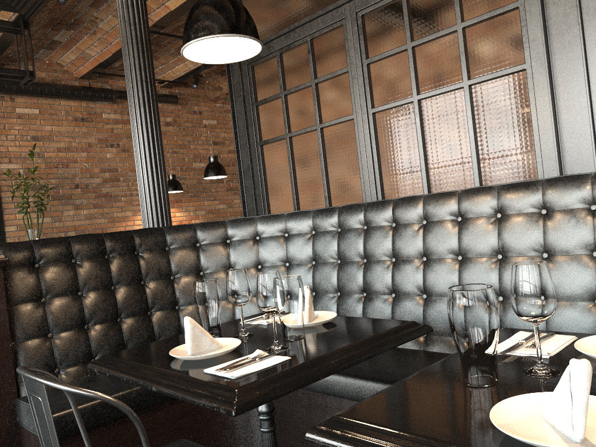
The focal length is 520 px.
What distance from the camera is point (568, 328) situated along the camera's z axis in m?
1.92

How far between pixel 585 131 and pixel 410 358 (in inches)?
50.8

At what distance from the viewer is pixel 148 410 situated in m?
2.32

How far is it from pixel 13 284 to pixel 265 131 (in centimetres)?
206

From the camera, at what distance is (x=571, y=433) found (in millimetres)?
804

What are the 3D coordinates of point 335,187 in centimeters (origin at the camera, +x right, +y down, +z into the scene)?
(25, -24, 343)

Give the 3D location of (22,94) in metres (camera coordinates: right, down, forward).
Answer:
(-3.49, -1.63, 6.54)

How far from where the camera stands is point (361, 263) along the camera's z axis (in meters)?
2.69

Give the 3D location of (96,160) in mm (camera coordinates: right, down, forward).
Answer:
(-2859, -890, 7339)

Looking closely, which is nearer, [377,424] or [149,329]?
[377,424]

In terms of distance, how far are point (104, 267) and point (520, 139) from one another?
224cm

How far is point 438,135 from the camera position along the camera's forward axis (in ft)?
9.38

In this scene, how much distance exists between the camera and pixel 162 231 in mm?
3027

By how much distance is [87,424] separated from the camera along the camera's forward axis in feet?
6.92

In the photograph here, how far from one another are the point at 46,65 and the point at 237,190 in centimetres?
348

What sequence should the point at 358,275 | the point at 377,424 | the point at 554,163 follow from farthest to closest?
the point at 358,275 > the point at 554,163 > the point at 377,424

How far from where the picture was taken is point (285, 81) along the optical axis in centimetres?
369

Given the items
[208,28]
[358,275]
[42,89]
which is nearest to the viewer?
[208,28]

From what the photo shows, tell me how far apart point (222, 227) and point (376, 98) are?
1.22 meters

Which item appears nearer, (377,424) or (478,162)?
(377,424)

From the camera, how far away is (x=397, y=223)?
2.56 meters

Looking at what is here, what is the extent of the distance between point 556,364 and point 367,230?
1546 millimetres

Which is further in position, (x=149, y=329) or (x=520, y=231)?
(x=149, y=329)
